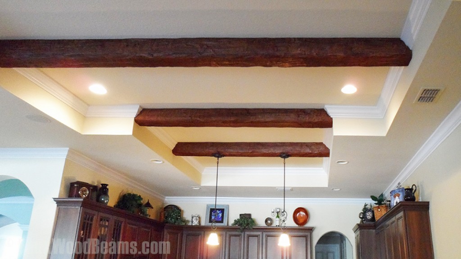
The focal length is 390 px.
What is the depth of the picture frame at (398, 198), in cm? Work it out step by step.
Edges: (403, 187), (391, 207)
True size ≈ 25.4 cm
Size in pixels = √((403 − 391)² + (207 − 187)²) = 23 px
Distance from the camera = focal length × true size ÷ size in pixels = 390 × 25.4 ÷ 23 = 430.7 cm
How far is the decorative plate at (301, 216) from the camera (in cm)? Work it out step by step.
Edges: (300, 207), (300, 226)
True size ≈ 34.2 cm
Size in pixels = 226 − 207 = 19 px
Distance from the camera = focal length × true size ÷ size in pixels = 390 × 34.2 ÷ 19 = 702.0 cm
